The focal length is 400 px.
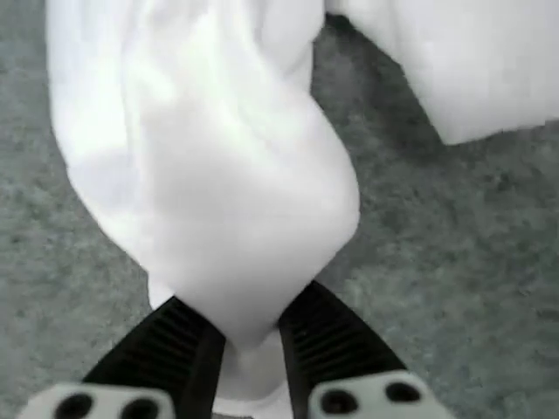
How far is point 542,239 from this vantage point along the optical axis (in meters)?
0.144

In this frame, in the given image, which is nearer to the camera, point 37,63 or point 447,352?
point 37,63

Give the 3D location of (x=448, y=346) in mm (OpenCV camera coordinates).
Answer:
(76, 60, 168)

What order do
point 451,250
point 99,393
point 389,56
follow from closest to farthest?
point 99,393 < point 389,56 < point 451,250

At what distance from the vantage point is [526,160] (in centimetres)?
13.0

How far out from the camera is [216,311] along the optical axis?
0.364 feet

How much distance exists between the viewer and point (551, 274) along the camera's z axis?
0.152 meters

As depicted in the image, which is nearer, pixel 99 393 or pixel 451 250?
pixel 99 393

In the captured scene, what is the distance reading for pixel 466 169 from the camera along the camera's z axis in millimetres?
131

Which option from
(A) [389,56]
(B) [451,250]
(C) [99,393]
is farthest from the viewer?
(B) [451,250]

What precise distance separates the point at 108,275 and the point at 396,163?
0.110m

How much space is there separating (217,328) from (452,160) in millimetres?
91

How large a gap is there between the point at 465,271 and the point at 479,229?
0.019m

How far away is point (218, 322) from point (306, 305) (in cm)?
2.5

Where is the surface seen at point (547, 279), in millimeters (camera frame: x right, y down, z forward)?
(107, 29, 153)

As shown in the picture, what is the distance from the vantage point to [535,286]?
0.506 ft

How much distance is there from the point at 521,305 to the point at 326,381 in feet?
0.388

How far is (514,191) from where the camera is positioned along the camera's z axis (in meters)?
0.135

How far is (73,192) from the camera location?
13.2 cm

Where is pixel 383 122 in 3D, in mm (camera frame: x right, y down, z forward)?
(35, -26, 124)

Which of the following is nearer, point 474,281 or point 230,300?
point 230,300

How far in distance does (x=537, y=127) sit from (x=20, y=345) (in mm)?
208

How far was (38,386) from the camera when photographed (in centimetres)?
17.7
